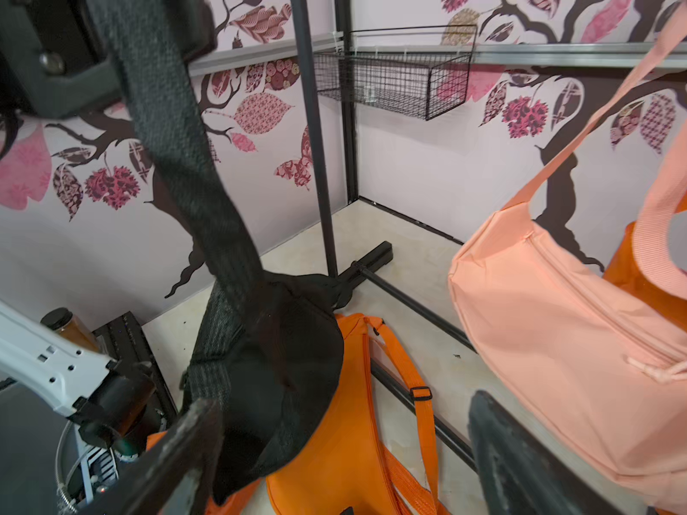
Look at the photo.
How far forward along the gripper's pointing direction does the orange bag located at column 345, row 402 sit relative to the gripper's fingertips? 243 mm
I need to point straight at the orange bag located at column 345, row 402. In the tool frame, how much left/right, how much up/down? left: 2 mm, down: 319 mm
